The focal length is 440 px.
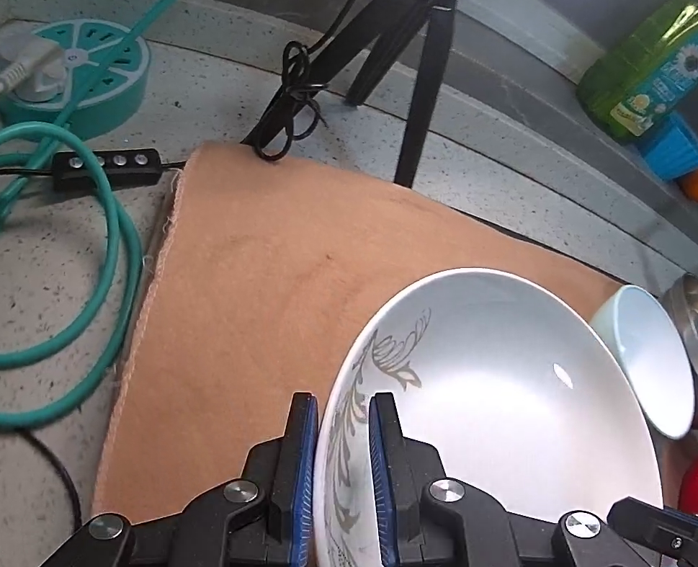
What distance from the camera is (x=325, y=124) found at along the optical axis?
13.61 inches

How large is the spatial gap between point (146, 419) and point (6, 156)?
0.188 m

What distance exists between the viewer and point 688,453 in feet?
1.005

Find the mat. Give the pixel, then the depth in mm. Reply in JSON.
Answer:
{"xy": [279, 273], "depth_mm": 217}

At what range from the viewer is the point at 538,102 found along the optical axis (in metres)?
0.381

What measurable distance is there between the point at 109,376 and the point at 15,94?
0.615 feet

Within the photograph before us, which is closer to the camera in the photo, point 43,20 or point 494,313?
point 494,313

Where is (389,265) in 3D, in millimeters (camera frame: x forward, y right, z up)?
(250, 23, 10)

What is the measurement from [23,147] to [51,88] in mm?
40

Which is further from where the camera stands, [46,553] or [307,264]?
[307,264]

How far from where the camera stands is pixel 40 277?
193mm

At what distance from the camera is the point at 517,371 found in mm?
185

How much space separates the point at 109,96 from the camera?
0.232m

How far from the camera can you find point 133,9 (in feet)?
0.926

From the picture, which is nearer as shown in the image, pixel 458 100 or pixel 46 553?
pixel 46 553

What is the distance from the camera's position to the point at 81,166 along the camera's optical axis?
211mm

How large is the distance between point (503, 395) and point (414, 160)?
6.23 inches

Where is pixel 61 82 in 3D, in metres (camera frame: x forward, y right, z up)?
(0.209, -0.176, 0.124)
